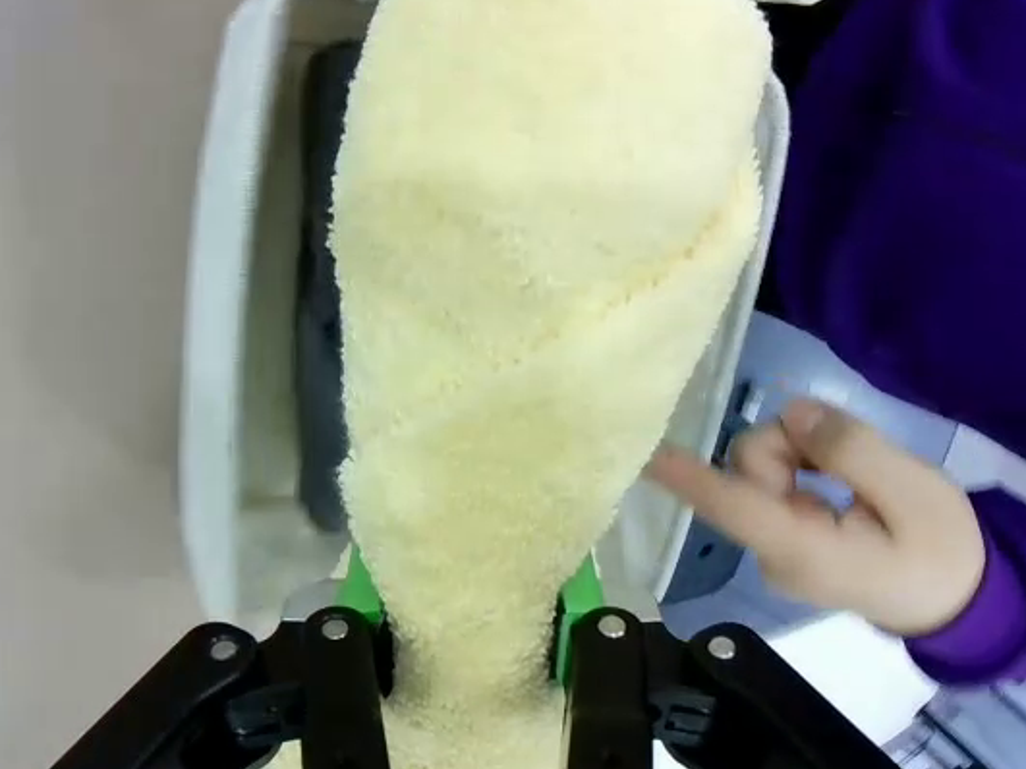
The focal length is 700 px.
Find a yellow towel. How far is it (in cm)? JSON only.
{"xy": [545, 186], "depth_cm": 9.1}
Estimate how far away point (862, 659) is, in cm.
92.4
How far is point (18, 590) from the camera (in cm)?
31.9
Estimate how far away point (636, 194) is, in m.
0.091
